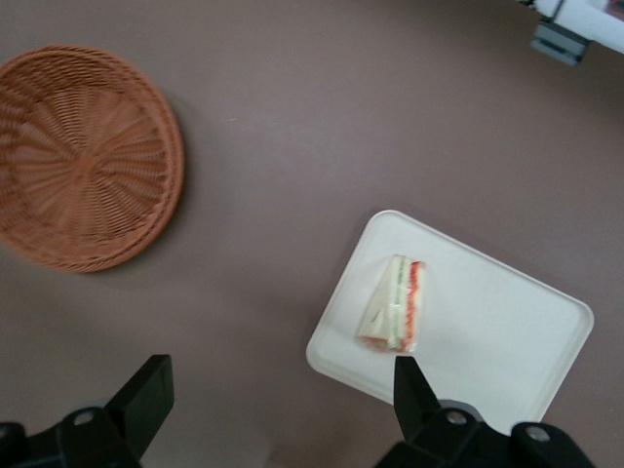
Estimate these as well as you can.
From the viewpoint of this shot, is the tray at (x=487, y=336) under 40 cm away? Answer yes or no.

no

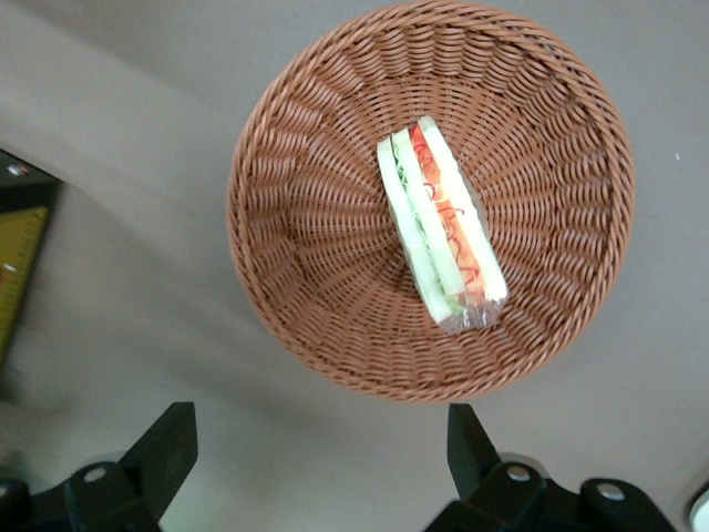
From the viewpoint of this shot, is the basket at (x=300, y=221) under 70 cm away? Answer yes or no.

yes

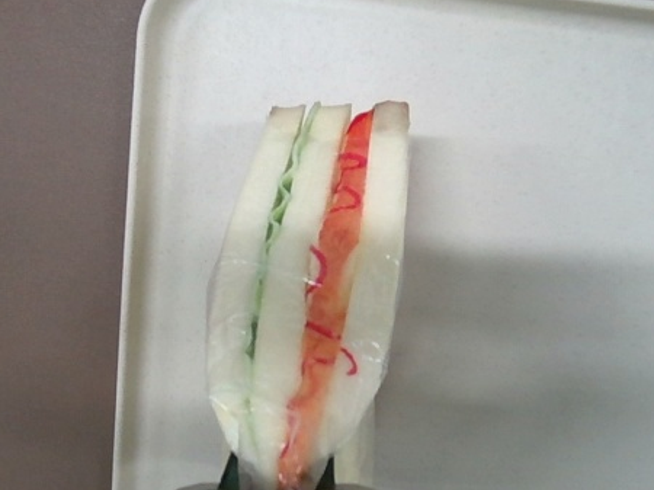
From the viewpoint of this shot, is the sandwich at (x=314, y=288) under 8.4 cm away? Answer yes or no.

no

